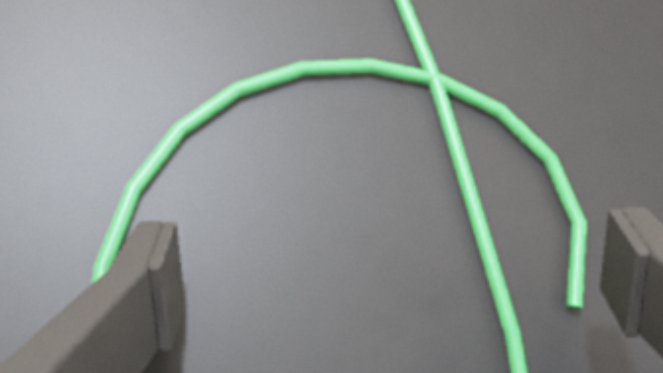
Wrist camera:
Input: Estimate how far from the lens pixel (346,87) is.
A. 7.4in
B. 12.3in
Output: A.
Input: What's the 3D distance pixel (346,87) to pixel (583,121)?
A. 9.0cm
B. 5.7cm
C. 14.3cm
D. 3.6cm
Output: B.
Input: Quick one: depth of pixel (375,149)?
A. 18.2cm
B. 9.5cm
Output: A.
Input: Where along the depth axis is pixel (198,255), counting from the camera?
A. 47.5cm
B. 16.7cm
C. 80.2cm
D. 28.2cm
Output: B.
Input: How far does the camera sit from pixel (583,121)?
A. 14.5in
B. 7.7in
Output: B.
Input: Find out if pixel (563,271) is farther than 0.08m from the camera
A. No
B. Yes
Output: B.
